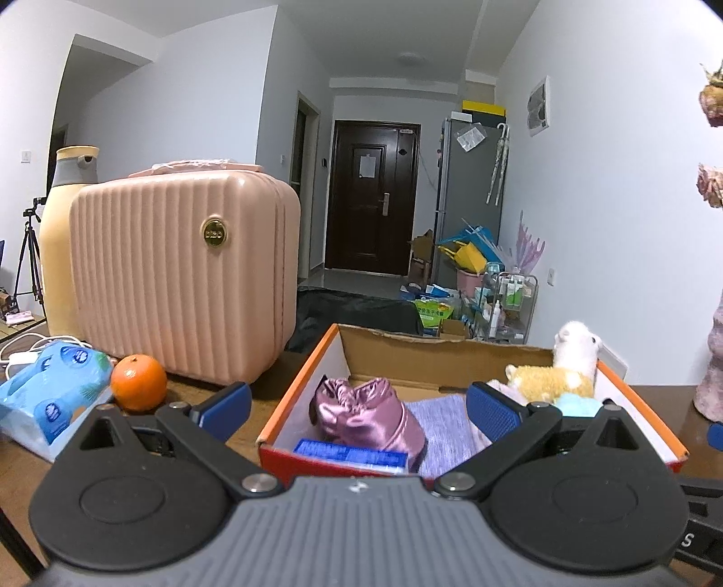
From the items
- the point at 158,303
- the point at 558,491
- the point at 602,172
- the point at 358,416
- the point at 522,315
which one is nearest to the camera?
the point at 558,491

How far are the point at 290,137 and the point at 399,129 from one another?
1843 mm

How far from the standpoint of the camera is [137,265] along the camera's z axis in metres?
0.31

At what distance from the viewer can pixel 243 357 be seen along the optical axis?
0.33 meters

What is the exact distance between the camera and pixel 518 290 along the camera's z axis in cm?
167.4

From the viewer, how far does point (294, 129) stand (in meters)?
3.04

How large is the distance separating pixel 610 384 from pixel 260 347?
0.39 meters

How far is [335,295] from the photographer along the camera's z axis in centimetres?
119.3

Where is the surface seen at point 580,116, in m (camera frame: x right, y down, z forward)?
(1.039, -0.875, 1.163)

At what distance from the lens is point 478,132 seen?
2474mm

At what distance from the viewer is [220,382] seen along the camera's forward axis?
0.34 metres

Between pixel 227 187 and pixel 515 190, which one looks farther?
pixel 515 190

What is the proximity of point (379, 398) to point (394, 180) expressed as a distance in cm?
448.7

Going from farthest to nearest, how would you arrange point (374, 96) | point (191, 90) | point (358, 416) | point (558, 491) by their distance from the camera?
point (374, 96) → point (191, 90) → point (358, 416) → point (558, 491)

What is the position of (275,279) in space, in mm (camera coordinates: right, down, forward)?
(-89, -24, 350)

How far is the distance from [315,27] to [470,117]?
1.73 m

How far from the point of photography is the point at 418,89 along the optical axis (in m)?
3.71

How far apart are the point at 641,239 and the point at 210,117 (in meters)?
2.92

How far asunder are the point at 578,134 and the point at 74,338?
188.4 centimetres

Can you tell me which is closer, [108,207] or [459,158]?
[108,207]

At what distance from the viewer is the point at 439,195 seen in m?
2.70

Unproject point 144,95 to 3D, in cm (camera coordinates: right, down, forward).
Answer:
(-205.0, -196.0, 228.1)

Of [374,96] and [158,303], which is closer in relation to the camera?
[158,303]
